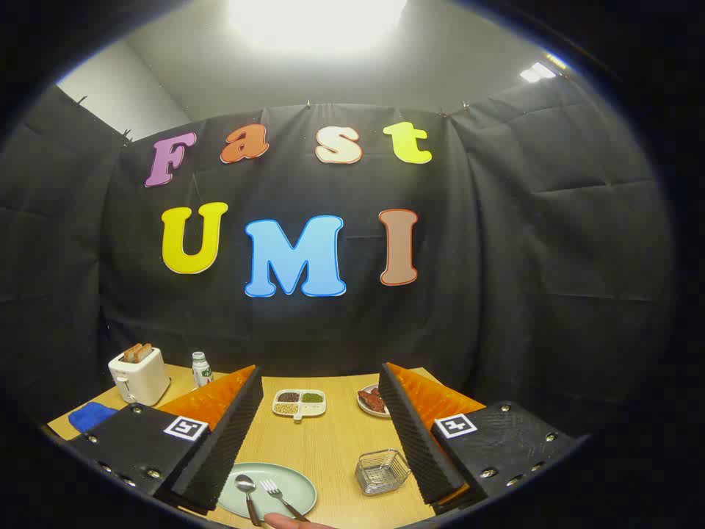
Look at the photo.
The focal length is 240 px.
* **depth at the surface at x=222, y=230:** 0.81m
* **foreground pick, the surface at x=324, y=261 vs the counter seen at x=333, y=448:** the counter seen at x=333, y=448
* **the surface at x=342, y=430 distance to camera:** 0.49m
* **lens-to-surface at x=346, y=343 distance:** 0.84m
